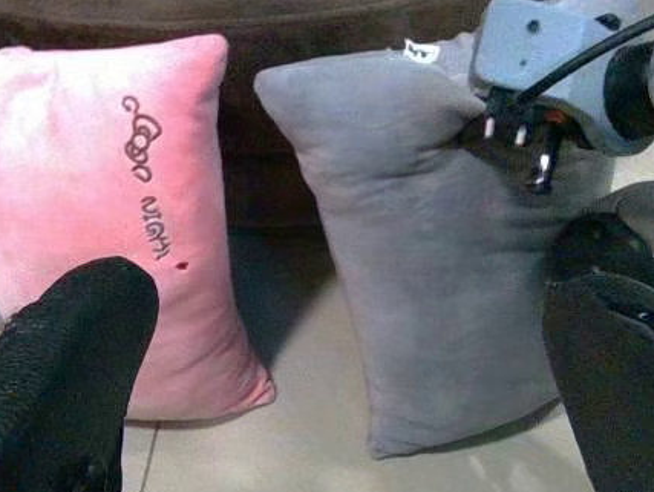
Estimate how far from the lens point column 294, row 474 is. (Unit: millimeters) No need to be exact. 625 millimeters
Depth reading at point column 432, row 117 (millimeters)? No need to be exact. 403 millimeters
I need to know: is point column 467, row 198 nearer the camera than point column 300, row 365 is? Yes
Let me check the distance from point column 451, row 256 to point column 599, row 112. (Unit: millimeters) No need to be exact. 160 millimeters
camera to point column 348, row 455 distance pls
(Unit: millimeters) No need to be exact. 632 millimeters
